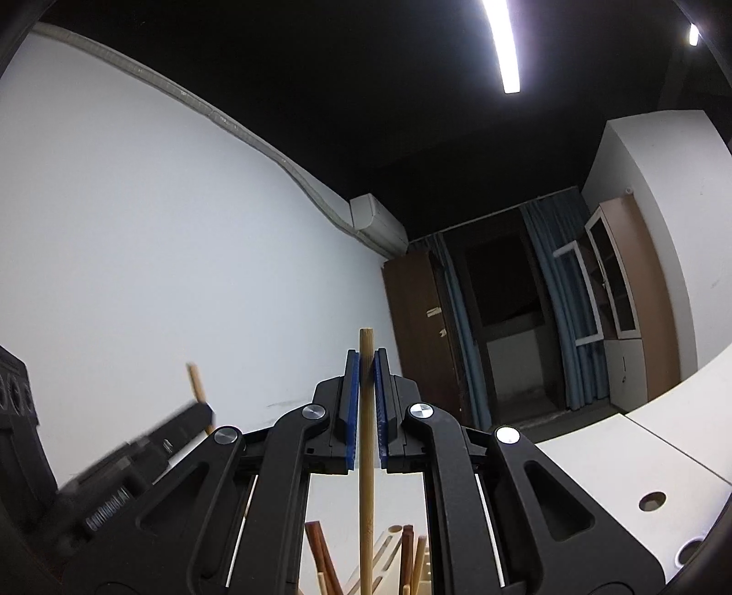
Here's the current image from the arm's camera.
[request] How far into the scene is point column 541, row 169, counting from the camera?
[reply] approx. 2.307 m
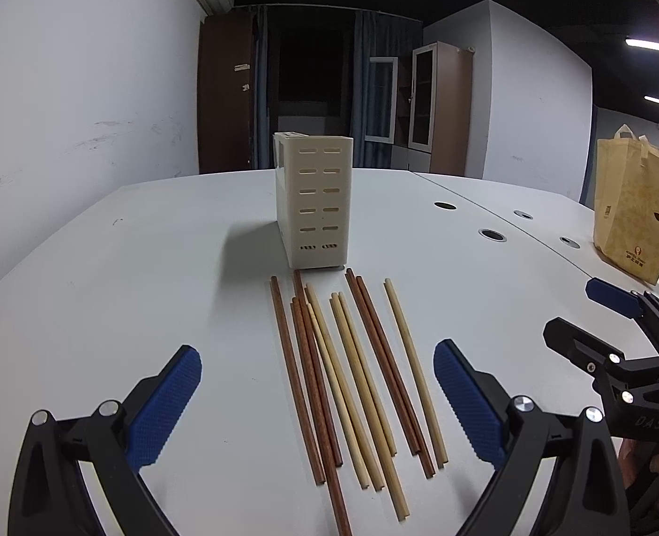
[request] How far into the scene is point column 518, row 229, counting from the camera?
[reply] approx. 0.591 m
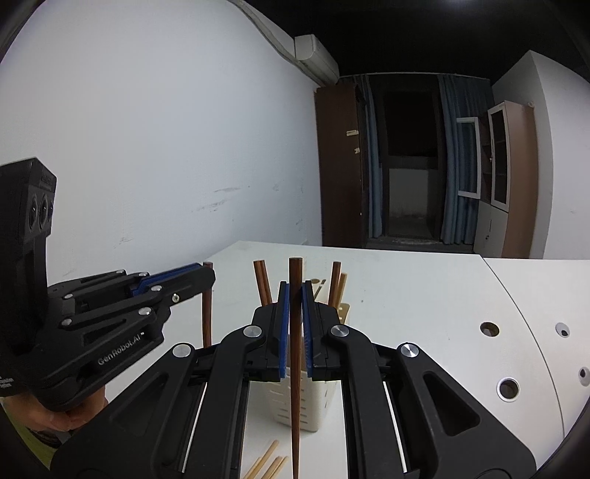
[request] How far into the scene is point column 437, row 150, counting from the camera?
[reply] approx. 2.514 m
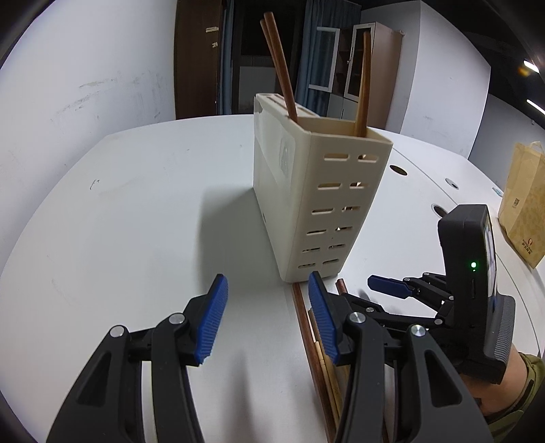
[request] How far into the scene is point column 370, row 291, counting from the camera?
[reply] approx. 0.228 m
